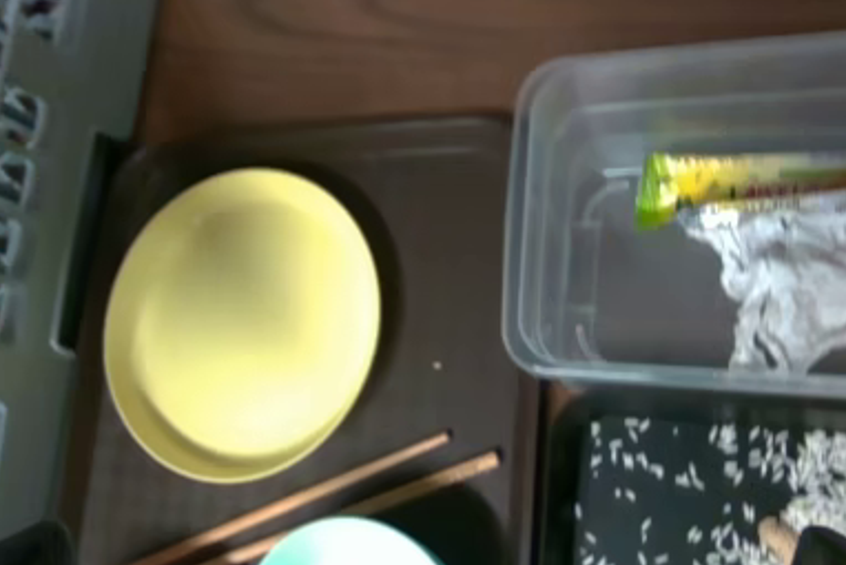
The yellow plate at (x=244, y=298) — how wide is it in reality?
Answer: 0.184 m
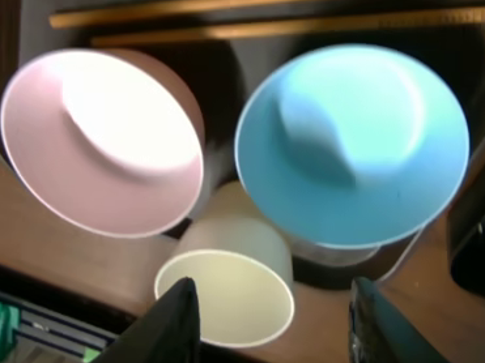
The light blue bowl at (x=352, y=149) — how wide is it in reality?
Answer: 0.118 m
